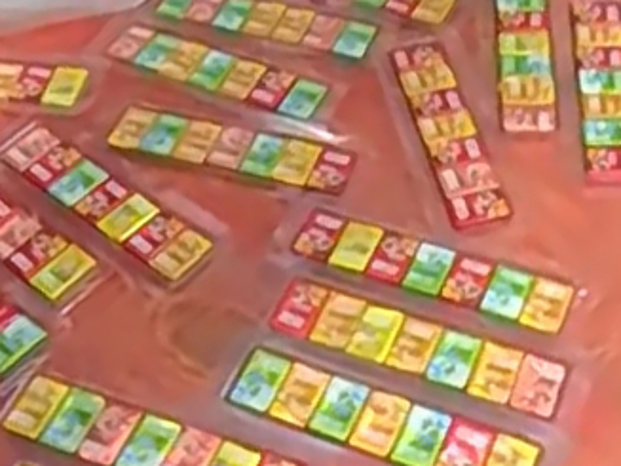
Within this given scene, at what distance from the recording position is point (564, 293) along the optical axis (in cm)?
46.7

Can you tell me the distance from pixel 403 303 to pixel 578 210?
0.313 ft

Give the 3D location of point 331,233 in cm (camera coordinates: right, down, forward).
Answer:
(0.9, 0.0, 49.7)

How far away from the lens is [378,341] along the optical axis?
46.1 cm

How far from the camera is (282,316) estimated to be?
0.47 m

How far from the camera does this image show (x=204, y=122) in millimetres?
548

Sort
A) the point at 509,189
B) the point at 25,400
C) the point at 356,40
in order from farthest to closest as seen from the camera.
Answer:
the point at 356,40 → the point at 509,189 → the point at 25,400

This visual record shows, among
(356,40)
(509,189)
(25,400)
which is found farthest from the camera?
(356,40)

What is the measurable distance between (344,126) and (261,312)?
0.11 metres

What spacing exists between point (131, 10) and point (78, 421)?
0.24m

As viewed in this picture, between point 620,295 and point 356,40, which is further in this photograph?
point 356,40

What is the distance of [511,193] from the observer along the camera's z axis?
508mm

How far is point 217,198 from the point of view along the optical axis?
521 millimetres

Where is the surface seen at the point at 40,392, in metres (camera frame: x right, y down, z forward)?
(-0.107, 0.063, 0.458)

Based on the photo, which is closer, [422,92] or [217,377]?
[217,377]

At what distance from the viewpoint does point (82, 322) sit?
19.06 inches

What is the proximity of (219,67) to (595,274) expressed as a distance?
214 millimetres

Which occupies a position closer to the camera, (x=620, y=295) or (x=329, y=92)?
(x=620, y=295)

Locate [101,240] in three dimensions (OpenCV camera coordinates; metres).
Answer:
(-0.092, 0.003, 0.506)

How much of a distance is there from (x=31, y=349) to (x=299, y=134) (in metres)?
0.16

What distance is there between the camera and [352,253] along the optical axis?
1.596 feet

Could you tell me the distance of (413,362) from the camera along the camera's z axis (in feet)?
1.49

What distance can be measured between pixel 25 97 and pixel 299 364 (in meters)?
0.22
